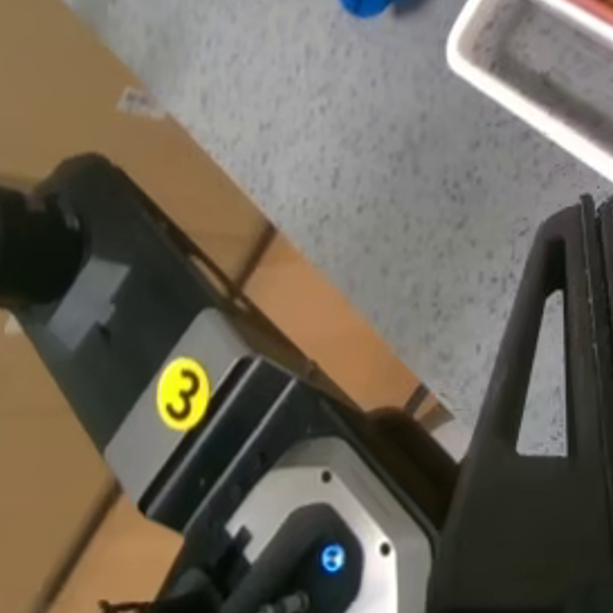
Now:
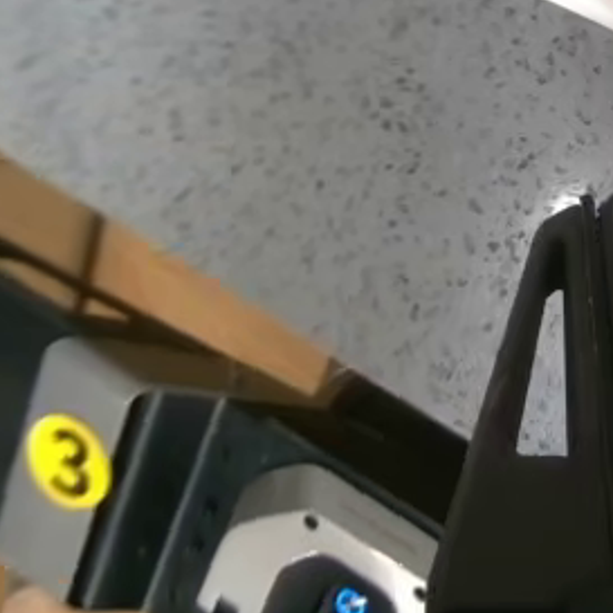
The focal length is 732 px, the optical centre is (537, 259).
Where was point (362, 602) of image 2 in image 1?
[341, 558]
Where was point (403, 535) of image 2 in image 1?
[385, 502]
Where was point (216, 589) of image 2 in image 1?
[242, 518]
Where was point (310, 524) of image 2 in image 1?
[325, 478]
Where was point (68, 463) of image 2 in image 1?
[182, 395]
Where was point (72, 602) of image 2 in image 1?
[140, 507]
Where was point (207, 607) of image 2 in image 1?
[231, 533]
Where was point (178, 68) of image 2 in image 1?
[348, 145]
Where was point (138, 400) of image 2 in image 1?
[243, 360]
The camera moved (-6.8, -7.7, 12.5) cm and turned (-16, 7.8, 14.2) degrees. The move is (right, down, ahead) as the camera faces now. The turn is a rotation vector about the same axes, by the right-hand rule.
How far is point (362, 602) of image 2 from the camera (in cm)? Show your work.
Match in image 1: (341, 558)
Lens distortion: small
Without the rotation = (341, 558) rotated by (16, -7.8, -14.2) degrees = (303, 396)
Disparity in y = 396 - 602 = -206 px
Pixels from centre = 396 - 259 = 137 px
Depth = (focal length × move down - pixels from centre × move ahead) / disparity = (732 × (-7.7) - 137 × 12.5) / (-206) = (-5636.4 - 1712.5) / (-206) = -7348.9 / (-206) = 35.7 cm
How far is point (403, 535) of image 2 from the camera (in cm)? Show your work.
Match in image 1: (385, 502)
Lens distortion: small
Without the rotation = (385, 502) rotated by (16, -7.8, -14.2) degrees = (329, 336)
Disparity in y = 336 - 535 = -199 px
Pixels from centre = 336 - 259 = 77 px
Depth = (focal length × move down - pixels from centre × move ahead) / disparity = (732 × (-7.7) - 77 × 12.5) / (-199) = (-5636.4 - 962.5) / (-199) = -6598.9 / (-199) = 33.2 cm
